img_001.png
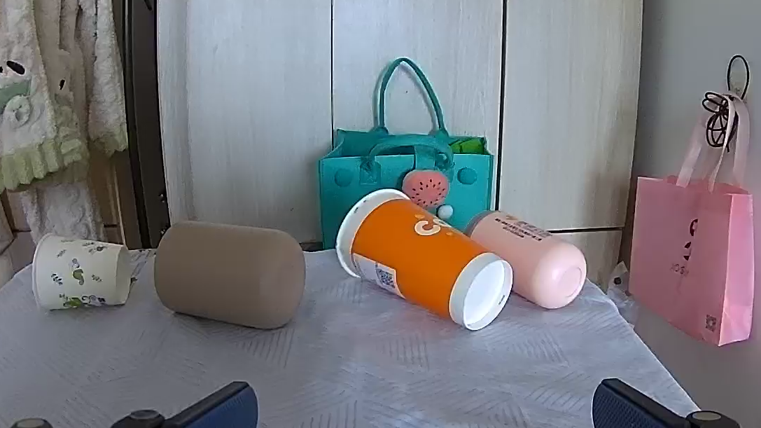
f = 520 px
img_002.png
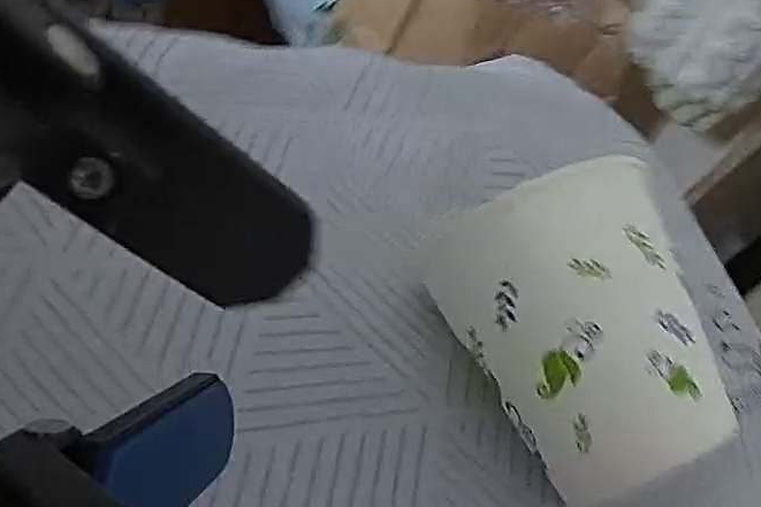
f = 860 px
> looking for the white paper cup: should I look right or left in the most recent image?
right
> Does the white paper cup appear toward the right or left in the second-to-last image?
left
